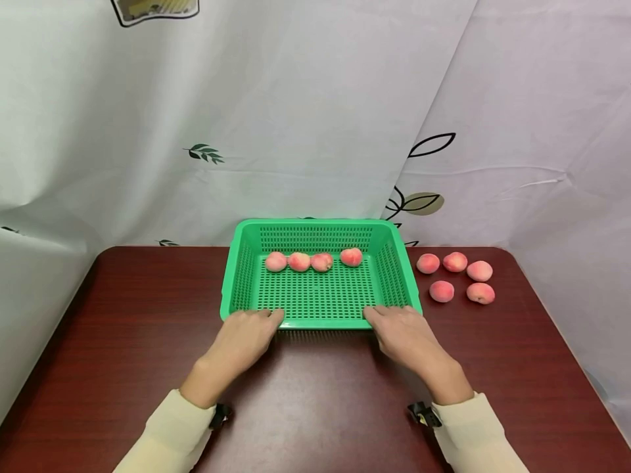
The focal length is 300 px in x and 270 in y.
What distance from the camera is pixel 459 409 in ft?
1.31

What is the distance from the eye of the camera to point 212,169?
0.54 m

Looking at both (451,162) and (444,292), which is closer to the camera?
(451,162)

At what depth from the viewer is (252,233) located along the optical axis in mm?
658

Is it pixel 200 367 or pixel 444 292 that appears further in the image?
pixel 444 292

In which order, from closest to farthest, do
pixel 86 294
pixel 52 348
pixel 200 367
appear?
pixel 200 367
pixel 52 348
pixel 86 294

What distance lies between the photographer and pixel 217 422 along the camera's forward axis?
1.327ft

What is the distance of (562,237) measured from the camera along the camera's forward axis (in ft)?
1.96

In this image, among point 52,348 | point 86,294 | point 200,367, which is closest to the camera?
point 200,367

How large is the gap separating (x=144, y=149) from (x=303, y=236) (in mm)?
359

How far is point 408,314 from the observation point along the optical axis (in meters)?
0.49

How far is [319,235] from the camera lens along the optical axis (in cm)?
68.7

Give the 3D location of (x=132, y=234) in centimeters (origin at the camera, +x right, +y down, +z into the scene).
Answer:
(-41.7, -0.4, 66.9)

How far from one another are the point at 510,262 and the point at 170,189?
2.541ft

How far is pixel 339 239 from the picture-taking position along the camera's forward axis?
696mm

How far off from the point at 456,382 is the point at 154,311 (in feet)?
1.81

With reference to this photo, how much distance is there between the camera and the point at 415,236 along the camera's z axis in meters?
0.73

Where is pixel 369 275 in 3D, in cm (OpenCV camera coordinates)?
(12.2, 9.8, 68.9)

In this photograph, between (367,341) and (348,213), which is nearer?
(367,341)

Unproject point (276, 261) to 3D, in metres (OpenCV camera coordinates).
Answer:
(-0.087, 0.060, 0.663)

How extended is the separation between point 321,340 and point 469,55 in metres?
0.56

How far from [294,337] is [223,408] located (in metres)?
0.19

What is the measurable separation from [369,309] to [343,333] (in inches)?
4.36
